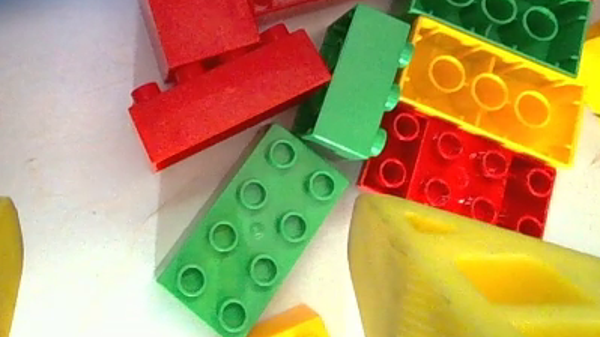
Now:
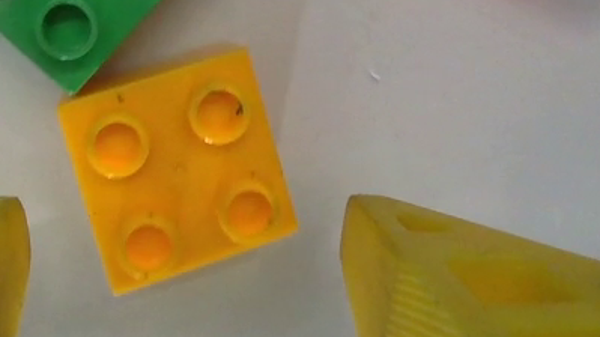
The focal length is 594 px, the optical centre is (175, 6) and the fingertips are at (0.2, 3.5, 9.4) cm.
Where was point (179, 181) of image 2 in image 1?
out of view
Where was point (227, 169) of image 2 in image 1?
out of view
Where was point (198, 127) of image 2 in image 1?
out of view
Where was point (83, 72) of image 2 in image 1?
[241, 336]
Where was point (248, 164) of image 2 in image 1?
out of view
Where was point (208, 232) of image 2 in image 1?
out of view
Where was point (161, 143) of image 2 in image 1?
out of view
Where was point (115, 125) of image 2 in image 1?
out of view
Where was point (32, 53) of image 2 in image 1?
[216, 329]
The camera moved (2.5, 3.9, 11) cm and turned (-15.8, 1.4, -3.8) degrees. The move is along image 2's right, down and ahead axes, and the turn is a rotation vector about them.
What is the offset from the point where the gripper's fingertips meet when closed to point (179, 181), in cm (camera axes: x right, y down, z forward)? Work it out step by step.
Match in image 1: out of view, so can't triangulate
Depth: about 9.2 cm
Right of the camera = (x - centre x) * depth / focal length = (179 - 175) * 9.2 / 594 = 0.1 cm
Down from the camera = (y - centre y) * depth / focal length = (181 - 6) * 9.2 / 594 = 2.7 cm
Offset = (right, down, depth) - fingertips = (0.1, 2.7, 9.2) - (0.2, 3.5, 9.4) = (-0.1, -0.8, -0.2) cm
Would closing now pinch that exact spot? yes
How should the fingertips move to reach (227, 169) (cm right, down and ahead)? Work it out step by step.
Match in image 1: out of view, so can't triangulate
Depth: about 9.2 cm
Right of the camera = (x - centre x) * depth / focal length = (227 - 175) * 9.2 / 594 = 0.8 cm
Down from the camera = (y - centre y) * depth / focal length = (169 - 6) * 9.2 / 594 = 2.5 cm
Offset = (right, down, depth) - fingertips = (0.8, 2.5, 9.2) - (0.2, 3.5, 9.4) = (0.6, -1.0, -0.2) cm
Would closing now pinch that exact spot? yes
